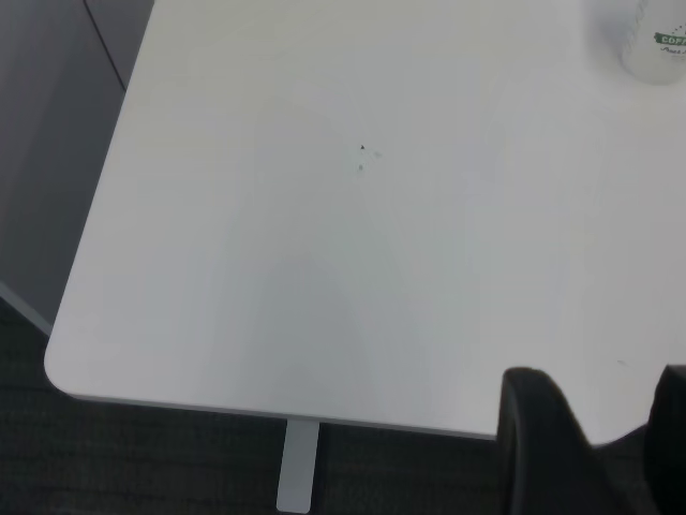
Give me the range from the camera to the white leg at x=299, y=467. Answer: Maybe 127.5 centimeters.
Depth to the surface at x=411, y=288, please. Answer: 51.0 centimeters or so.
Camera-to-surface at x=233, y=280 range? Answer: That's 51.6 centimeters.
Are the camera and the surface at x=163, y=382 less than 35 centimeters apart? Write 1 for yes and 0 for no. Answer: 0
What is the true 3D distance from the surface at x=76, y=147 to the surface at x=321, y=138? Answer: About 60.9 centimeters apart.
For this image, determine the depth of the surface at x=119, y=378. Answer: Estimated at 48.5 centimeters.
